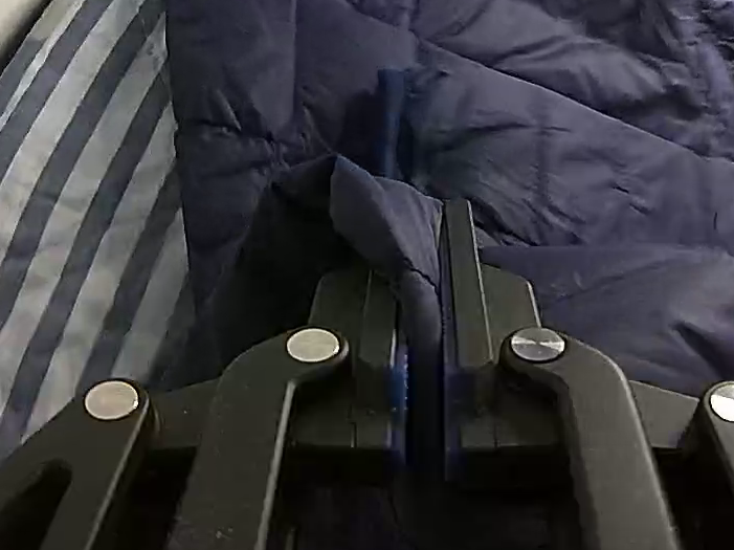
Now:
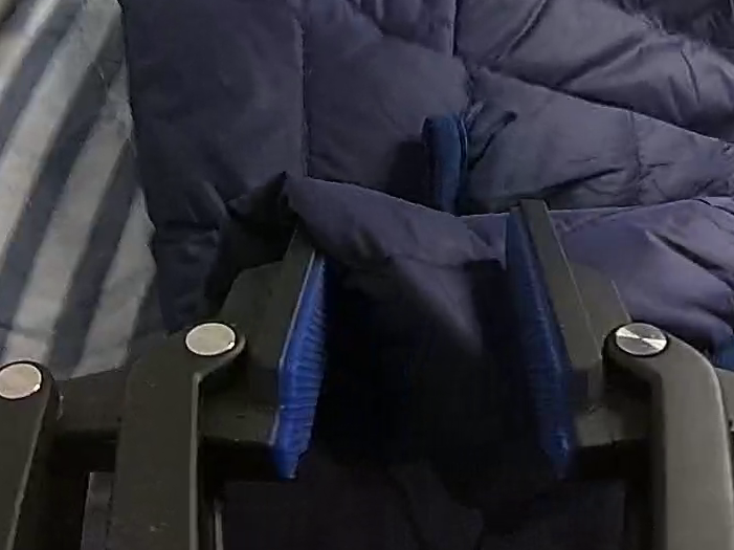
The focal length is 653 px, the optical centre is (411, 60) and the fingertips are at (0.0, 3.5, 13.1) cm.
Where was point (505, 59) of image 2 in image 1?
[448, 39]
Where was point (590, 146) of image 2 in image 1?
[504, 104]
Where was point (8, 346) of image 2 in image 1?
[52, 212]
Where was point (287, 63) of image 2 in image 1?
[284, 21]
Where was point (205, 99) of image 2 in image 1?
[225, 37]
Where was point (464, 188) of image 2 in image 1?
[403, 118]
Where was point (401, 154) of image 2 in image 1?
[364, 95]
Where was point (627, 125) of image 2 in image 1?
[539, 96]
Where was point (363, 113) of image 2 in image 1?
[337, 62]
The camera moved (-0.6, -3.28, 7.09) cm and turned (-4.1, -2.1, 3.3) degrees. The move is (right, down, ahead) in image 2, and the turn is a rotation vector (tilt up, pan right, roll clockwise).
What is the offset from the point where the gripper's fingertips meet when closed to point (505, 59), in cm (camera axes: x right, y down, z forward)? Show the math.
Same point in image 1: (448, 39)
Lens distortion: small
Without the rotation = (448, 39) rotated by (4.1, 2.1, -3.3) degrees = (470, -11)
Shift in y = -11 - 59 = -70 px
Pixels from centre = -11 - 60 = -71 px
Depth = (focal length * move down - pixels from centre * move ahead) / shift = (653 * (-3.28) - (-71) * 7.09) / (-70) = (-2141.84 - (-503.39)) / (-70) = -1638.45 / (-70) = 23.4 cm
Right of the camera = (x - centre x) * depth / focal length = (505 - 411) * 23.4 / 653 = 3.4 cm
Down from the camera = (y - centre y) * depth / focal length = (59 - 60) * 23.4 / 653 = 0.0 cm
Offset = (right, down, depth) - fingertips = (3.4, 0.0, 23.4) - (0.0, 3.5, 13.1) = (3.4, -3.5, 10.3) cm
Between the fingers? no
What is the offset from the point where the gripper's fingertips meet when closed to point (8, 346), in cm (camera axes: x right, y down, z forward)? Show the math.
Same point in image 1: (52, 212)
Lens distortion: too large to triangulate
Depth by eye ~ 14.4 cm
Right of the camera ~ -11.3 cm
Down from the camera ~ 8.0 cm
Offset = (right, down, depth) - fingertips = (-11.3, 8.0, 14.4) - (0.0, 3.5, 13.1) = (-11.3, 4.5, 1.3) cm
Between the fingers? no
